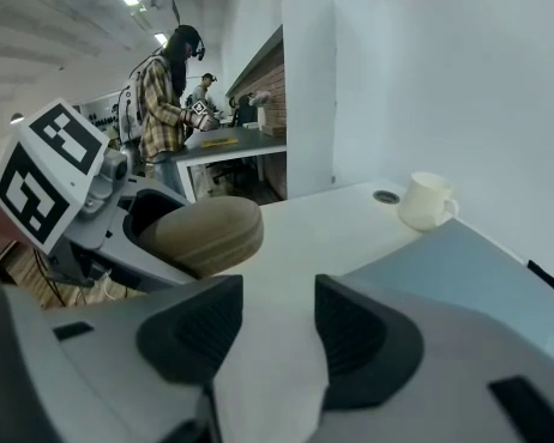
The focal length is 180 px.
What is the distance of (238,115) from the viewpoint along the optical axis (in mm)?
2281

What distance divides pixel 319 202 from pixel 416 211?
20.3 cm

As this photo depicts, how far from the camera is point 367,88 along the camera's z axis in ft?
1.282

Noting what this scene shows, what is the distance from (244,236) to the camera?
0.152 metres

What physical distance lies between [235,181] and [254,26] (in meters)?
1.844

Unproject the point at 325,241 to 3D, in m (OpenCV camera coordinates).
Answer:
(0.083, 0.035, 0.309)

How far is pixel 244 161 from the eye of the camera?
8.845 feet

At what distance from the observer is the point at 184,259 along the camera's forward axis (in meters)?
0.145

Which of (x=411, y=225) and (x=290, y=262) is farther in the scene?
(x=411, y=225)

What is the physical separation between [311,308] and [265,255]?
109 millimetres

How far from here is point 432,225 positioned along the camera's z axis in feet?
0.903

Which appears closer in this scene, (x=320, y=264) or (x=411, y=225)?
(x=320, y=264)

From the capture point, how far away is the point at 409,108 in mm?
364

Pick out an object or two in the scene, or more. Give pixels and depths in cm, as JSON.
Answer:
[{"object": "cylinder", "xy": [200, 230], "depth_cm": 14.5}]

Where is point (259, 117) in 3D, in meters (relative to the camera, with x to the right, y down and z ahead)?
(-0.160, -0.928, 1.445)

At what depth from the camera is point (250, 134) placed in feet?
4.544

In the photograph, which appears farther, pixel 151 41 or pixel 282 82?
pixel 151 41

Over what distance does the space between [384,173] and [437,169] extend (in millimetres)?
187
